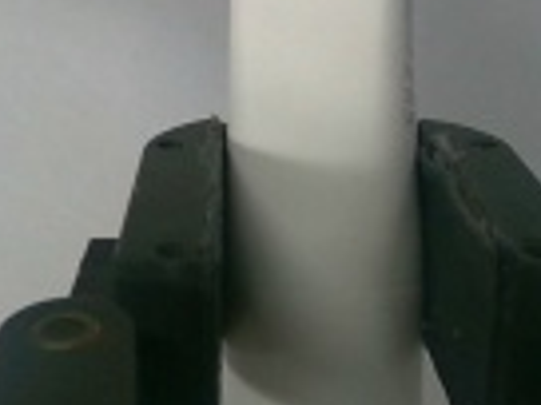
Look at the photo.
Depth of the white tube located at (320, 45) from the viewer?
Approximately 80 mm
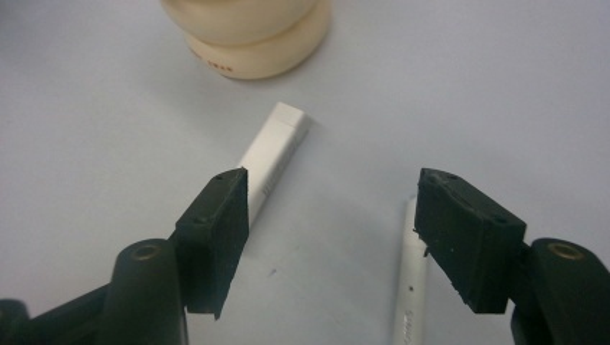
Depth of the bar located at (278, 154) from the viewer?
Approximately 171 mm
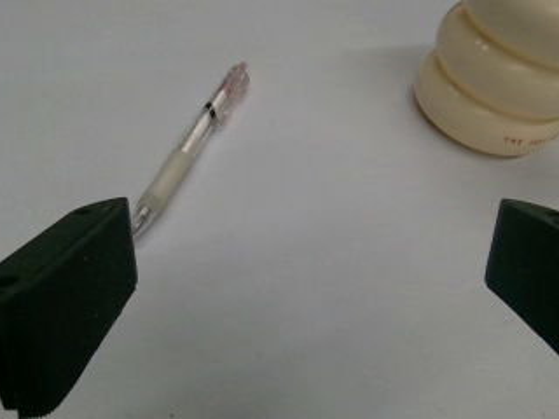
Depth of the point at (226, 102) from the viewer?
Approximately 233 mm
